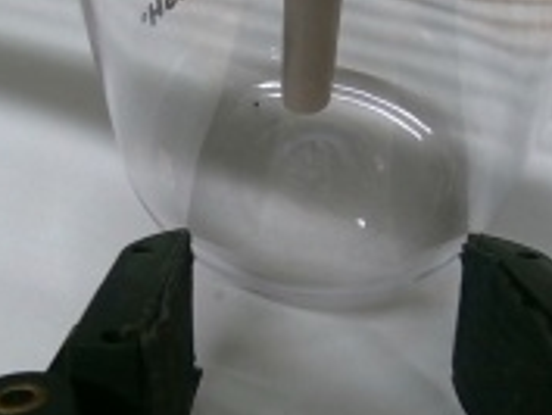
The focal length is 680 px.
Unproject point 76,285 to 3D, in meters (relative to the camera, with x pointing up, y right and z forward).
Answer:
(-0.014, -0.036, 0.123)

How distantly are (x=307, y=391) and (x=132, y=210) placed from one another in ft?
0.163

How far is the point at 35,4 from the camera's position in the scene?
0.556 ft

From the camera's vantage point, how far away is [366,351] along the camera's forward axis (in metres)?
0.115

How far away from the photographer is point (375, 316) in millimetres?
119

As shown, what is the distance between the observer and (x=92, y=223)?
13.1cm

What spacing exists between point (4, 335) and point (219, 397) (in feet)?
0.131

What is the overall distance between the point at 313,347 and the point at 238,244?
0.022 metres

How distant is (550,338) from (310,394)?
48 millimetres

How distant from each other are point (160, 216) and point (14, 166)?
0.038m

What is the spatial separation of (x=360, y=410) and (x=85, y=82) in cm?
9.4

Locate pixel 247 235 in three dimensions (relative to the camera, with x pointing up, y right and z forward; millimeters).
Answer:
(-5, -5, 111)

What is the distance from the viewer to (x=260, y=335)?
0.382 feet

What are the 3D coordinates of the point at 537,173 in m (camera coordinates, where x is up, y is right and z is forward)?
(0.007, 0.053, 0.139)

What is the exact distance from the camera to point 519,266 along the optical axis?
0.086m

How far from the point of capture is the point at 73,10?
0.168 metres

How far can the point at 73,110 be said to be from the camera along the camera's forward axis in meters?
0.148

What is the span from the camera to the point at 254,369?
11.3 centimetres
